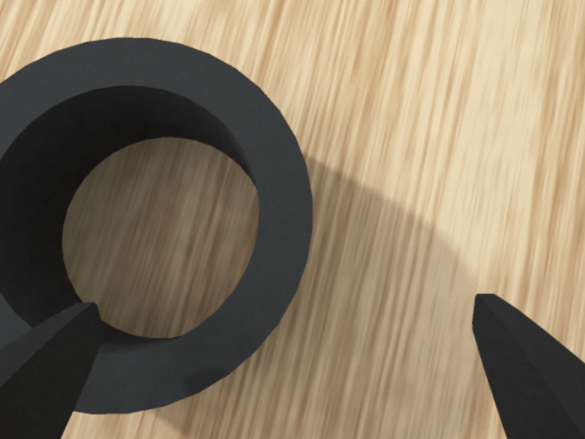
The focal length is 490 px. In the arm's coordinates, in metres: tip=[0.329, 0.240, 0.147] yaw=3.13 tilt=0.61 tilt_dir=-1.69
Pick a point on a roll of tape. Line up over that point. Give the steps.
Roll of tape: pixel (66, 143)
Spot straight below the gripper: (287, 307)
Error right in the picture ≈ -0.072 m
Error up in the picture ≈ 0.055 m
Picture right, in the arm's axes = (cos(yaw), sin(yaw)) = (cos(3.13), sin(3.13)) = (-1.000, 0.012)
Picture up, in the arm's axes = (-sin(yaw), cos(yaw)) = (-0.012, -1.000)
Move = error right × picture right + error up × picture up = -0.072 × (-1.000, 0.012) + 0.055 × (-0.012, -1.000) = (0.071, -0.056) m
Goal = tip + move = (0.329, 0.240) + (0.071, -0.056) = (0.400, 0.184) m
Length of the move = √(0.071² + (-0.056)²) = 0.090 m
Already lined up (within 0.02 m)? 0.090 ≥ 0.02, so no
